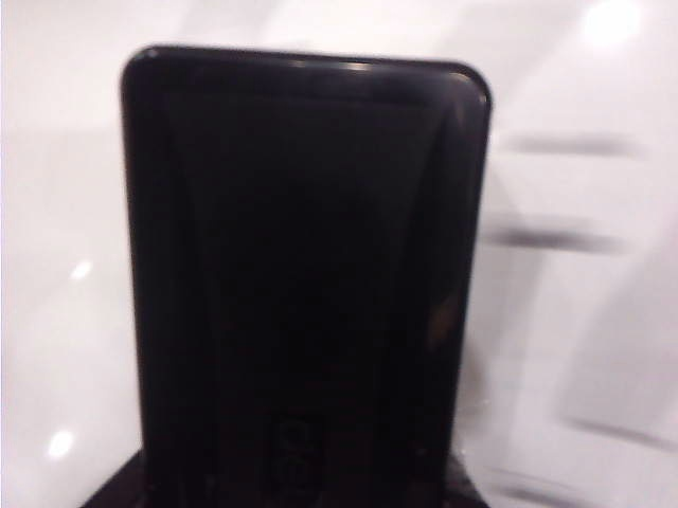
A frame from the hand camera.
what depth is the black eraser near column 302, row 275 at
I'd estimate 76 millimeters.
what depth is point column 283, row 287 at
I'd estimate 76 millimeters.
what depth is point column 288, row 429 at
I'd estimate 82 millimeters.
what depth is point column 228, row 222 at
I'd estimate 74 millimeters.
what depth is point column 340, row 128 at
I'd estimate 70 millimeters.
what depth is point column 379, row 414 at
I'd estimate 82 millimeters.
